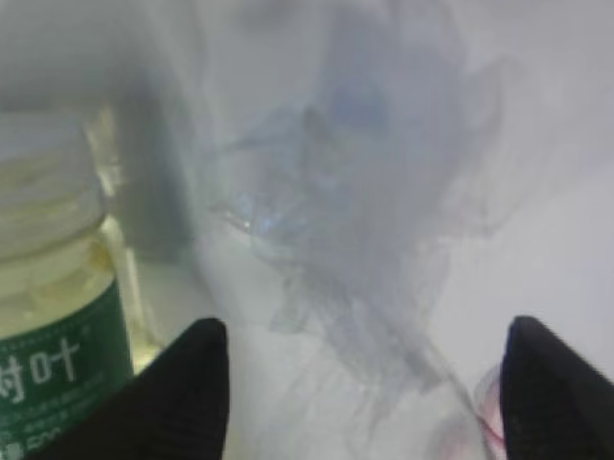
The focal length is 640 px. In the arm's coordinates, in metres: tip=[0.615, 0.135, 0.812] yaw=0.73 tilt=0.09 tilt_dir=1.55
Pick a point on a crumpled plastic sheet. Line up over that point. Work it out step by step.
Crumpled plastic sheet: pixel (354, 199)
Going straight down, the gripper lands at: (355, 265)
Gap right in the image: about 0.000 m
Gap up in the image: about 0.016 m
Image right, in the arm's axes = (cos(yaw), sin(yaw)) = (cos(0.73), sin(0.73)) = (0.745, 0.667)
Image up, in the arm's axes = (-sin(yaw), cos(yaw)) = (-0.667, 0.745)
Move = gap right * image right + gap up * image up = 0.000 * (0.745, 0.667) + 0.016 * (-0.667, 0.745) = (-0.011, 0.012) m
Goal = tip + move = (0.615, 0.135) + (-0.011, 0.012) = (0.604, 0.147) m
Length of the move = sqrt((-0.011)^2 + 0.012^2) = 0.016 m
Lined up before the move (within 0.02 m)? 0.016 < 0.02, so yes
